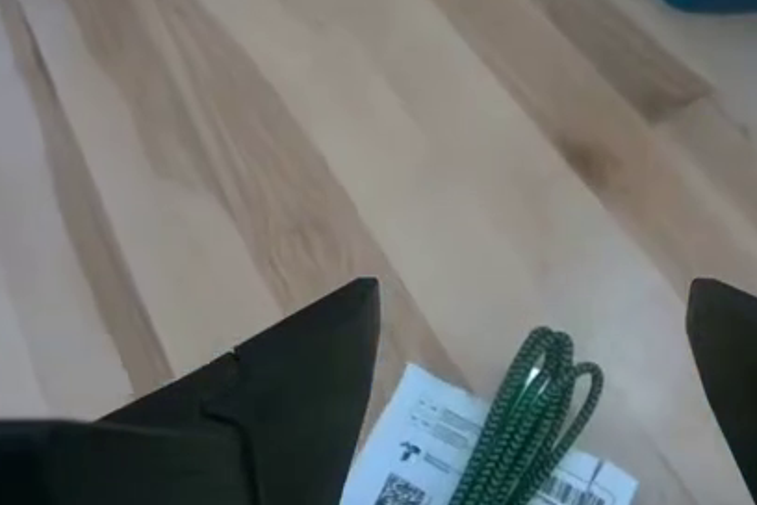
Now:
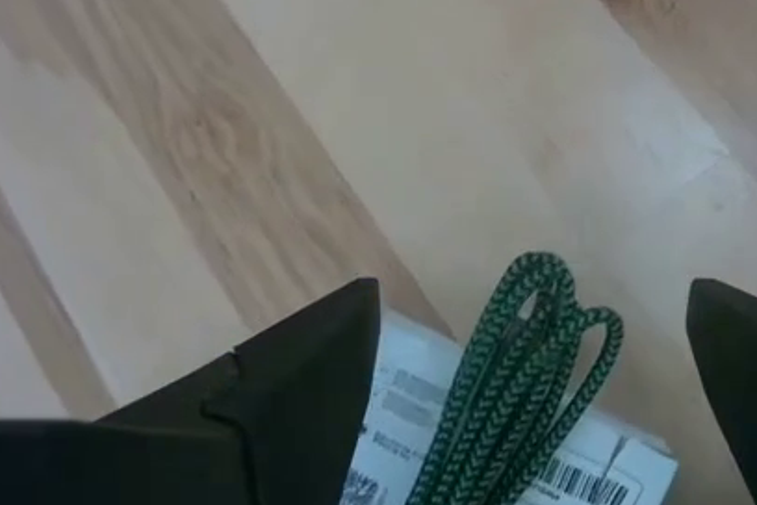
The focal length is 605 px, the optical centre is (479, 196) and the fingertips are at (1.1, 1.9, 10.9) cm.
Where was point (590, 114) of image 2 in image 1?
[575, 250]
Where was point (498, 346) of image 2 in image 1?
[519, 389]
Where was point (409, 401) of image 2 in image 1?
[452, 431]
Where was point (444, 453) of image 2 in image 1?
[477, 469]
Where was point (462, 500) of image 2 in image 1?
[488, 503]
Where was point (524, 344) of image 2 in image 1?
[537, 387]
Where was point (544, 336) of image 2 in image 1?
[552, 379]
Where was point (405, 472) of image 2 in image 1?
[446, 483]
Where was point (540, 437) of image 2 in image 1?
[546, 456]
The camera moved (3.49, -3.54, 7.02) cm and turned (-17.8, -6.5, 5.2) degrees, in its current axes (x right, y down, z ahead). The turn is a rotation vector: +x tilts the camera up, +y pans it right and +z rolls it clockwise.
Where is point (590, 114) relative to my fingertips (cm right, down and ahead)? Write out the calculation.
Match in image 1: (575, 250)
Lens distortion: small
Without the rotation = (575, 250) rotated by (17.8, 6.5, -5.2) degrees = (647, 46)
Parallax in y = 46 − 114 = -68 px
Pixels from centre = 46 − 196 = -150 px
Depth = (focal length × move down − pixels from centre × move ahead) ÷ parallax = (605 × (-3.54) − (-150) × 7.02) ÷ (-68) = (-2141.7 − (-1053)) ÷ (-68) = -1088.7 ÷ (-68) = 16.0 cm
Right of the camera = (x − centre x) × depth ÷ focal length = (590 − 479) × 16.0 ÷ 605 = 2.9 cm
Down from the camera = (y − centre y) × depth ÷ focal length = (114 − 196) × 16.0 ÷ 605 = -2.2 cm
Offset = (right, down, depth) − fingertips = (2.9, -2.2, 16.0) − (1.1, 1.9, 10.9) = (1.8, -4.1, 5.1) cm
Between the fingers? no
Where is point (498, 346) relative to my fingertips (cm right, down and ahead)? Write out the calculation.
Match in image 1: (519, 389)
Lens distortion: small
Without the rotation = (519, 389) rotated by (17.8, 6.5, -5.2) degrees = (594, 189)
Parallax in y = 189 − 346 = -157 px
Pixels from centre = 189 − 196 = -7 px
Depth = (focal length × move down − pixels from centre × move ahead) ÷ parallax = (605 × (-3.54) − (-7) × 7.02) ÷ (-157) = (-2141.7 − (-49.14)) ÷ (-157) = -2092.56 ÷ (-157) = 13.3 cm
Right of the camera = (x − centre x) × depth ÷ focal length = (498 − 479) × 13.3 ÷ 605 = 0.4 cm
Down from the camera = (y − centre y) × depth ÷ focal length = (346 − 196) × 13.3 ÷ 605 = 3.3 cm
Offset = (right, down, depth) − fingertips = (0.4, 3.3, 13.3) − (1.1, 1.9, 10.9) = (-0.7, 1.4, 2.4) cm
Between the fingers? no
